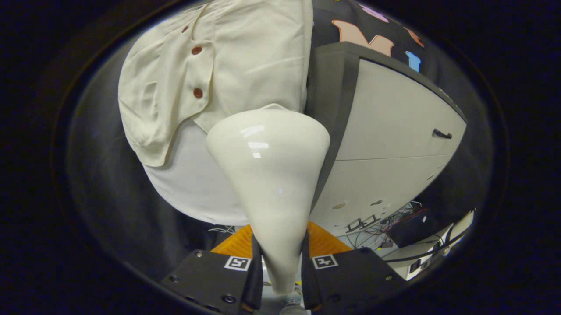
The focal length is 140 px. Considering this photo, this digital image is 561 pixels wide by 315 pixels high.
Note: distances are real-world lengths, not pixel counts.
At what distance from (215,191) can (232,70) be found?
0.215 meters

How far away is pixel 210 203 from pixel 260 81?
0.253 m

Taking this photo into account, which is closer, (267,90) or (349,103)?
(349,103)

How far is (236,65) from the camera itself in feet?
0.335

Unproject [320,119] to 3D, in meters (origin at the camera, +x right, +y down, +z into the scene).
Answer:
(0.034, -0.046, 0.125)

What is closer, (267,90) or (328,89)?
(328,89)

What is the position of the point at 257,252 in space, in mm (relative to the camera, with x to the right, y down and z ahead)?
(-20, 76, 80)

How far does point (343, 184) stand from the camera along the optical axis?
20.5cm

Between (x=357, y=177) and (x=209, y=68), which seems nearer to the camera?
(x=209, y=68)

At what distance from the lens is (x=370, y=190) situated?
233 mm

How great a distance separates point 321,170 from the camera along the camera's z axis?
172mm

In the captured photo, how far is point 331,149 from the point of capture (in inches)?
5.67

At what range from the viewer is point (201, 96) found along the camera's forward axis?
4.77 inches

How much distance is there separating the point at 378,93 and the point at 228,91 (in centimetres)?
14.6

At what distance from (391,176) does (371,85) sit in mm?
202

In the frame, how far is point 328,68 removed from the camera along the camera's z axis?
0.088 metres

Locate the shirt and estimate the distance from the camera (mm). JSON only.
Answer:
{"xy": [227, 78], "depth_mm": 112}

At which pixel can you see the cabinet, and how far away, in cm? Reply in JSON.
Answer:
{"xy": [395, 140], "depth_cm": 13.5}

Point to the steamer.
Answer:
(268,175)

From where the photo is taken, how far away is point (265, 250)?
0.091 metres
